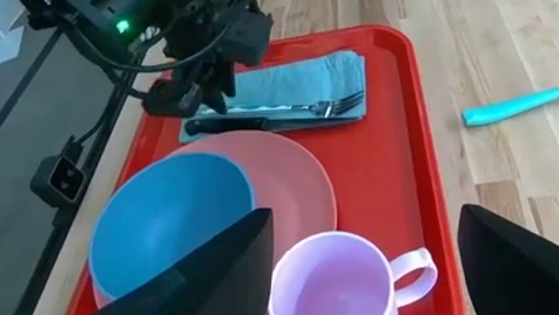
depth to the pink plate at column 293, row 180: 0.462m
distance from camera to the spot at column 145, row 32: 0.393m
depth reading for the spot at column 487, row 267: 0.084m
